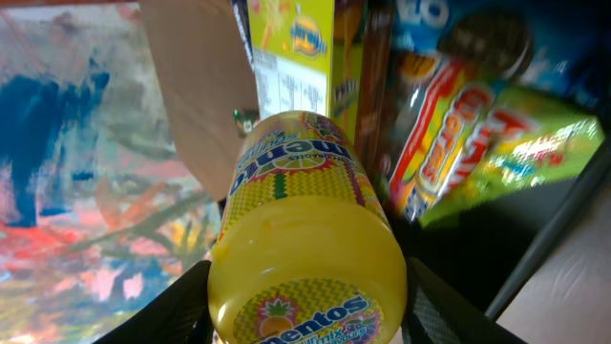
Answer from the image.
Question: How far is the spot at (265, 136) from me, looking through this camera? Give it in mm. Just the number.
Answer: 116

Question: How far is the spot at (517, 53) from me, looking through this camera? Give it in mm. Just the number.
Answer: 128

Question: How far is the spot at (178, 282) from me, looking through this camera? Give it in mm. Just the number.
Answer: 76

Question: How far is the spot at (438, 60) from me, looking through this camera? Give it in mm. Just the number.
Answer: 177

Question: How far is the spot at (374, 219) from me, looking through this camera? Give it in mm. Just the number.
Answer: 83

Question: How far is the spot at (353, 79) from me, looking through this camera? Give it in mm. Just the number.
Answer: 174

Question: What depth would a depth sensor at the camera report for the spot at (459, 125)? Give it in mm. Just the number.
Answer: 169

